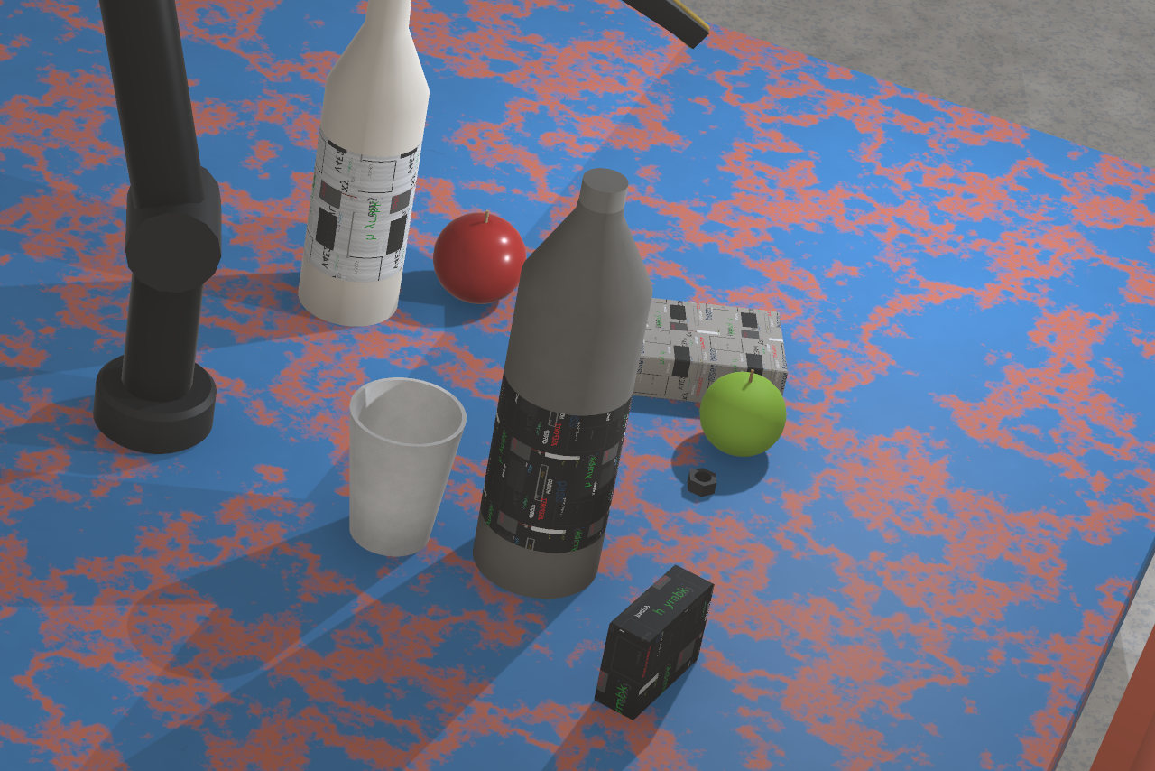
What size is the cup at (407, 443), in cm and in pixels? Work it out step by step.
Physical size ≈ 12.1 cm
Opposite edges: (406, 555), (408, 379)
Apparent size = √((408 - 406)² + (555 - 379)²) = 176 px
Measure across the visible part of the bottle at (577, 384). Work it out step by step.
Physical size ≈ 8.7 cm
Opposite edges: (503, 371), (632, 394)
Apparent size = √((632 - 503)² + (394 - 371)²) = 131 px
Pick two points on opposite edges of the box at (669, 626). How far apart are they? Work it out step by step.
Physical size ≈ 10.9 cm
Opposite edges: (594, 697), (714, 584)
Apparent size = √((714 - 594)² + (697 - 584)²) = 165 px
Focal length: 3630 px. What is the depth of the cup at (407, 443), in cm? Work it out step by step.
Distance from the camera = focal length × physical size / apparent size = 3630 × 12.1 / 176 = 249.6 cm
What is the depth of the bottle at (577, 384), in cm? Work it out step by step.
Distance from the camera = focal length × physical size / apparent size = 3630 × 8.7 / 131 = 241.1 cm
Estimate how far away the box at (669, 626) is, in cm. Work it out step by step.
Distance from the camera = focal length × physical size / apparent size = 3630 × 10.9 / 165 = 239.8 cm
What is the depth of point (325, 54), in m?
3.05
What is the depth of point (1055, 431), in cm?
275.2
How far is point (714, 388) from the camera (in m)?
2.64
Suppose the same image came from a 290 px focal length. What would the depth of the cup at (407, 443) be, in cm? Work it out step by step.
Distance from the camera = focal length × physical size / apparent size = 290 × 12.1 / 176 = 19.9 cm
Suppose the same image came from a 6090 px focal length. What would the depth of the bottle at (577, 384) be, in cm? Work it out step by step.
Distance from the camera = focal length × physical size / apparent size = 6090 × 8.7 / 131 = 404.5 cm
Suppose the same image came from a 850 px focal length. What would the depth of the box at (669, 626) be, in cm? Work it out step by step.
Distance from the camera = focal length × physical size / apparent size = 850 × 10.9 / 165 = 56.2 cm
